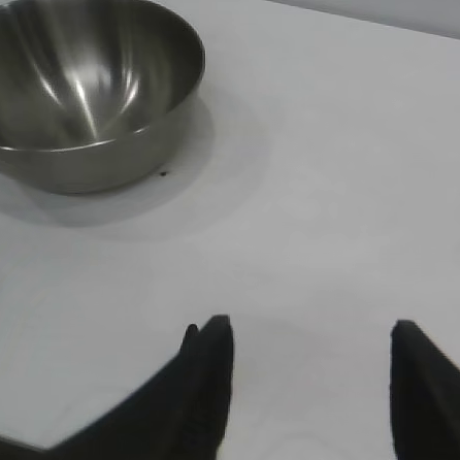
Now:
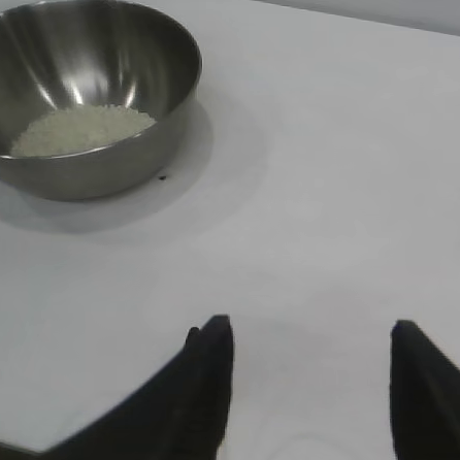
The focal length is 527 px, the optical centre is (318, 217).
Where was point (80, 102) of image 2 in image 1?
[83, 96]
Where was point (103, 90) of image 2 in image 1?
[106, 85]
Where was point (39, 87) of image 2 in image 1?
[42, 79]
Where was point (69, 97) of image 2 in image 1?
[71, 91]
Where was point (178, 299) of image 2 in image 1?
[177, 296]
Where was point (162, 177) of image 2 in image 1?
[163, 173]
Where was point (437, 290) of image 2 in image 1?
[436, 293]
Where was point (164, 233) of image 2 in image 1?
[163, 229]
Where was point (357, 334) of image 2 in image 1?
[355, 335]
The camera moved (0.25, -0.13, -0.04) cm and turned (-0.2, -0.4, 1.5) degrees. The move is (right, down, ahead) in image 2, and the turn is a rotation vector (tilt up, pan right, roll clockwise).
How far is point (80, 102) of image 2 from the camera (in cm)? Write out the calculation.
Same point in image 1: (83, 96)
Lens distortion: small
With the camera's turn undone = (83, 96) rotated by (0.2, 0.4, -1.5) degrees = (84, 101)
Disparity in x = 84 − 80 = 4 px, too small to triangulate
Depth ≈ 42.7 cm
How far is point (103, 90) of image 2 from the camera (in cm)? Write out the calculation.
Same point in image 1: (106, 85)
Lens distortion: small
With the camera's turn undone = (106, 85) rotated by (0.2, 0.4, -1.5) degrees = (107, 89)
Disparity in x = 107 − 103 = 4 px, too small to triangulate
Depth ≈ 43.0 cm
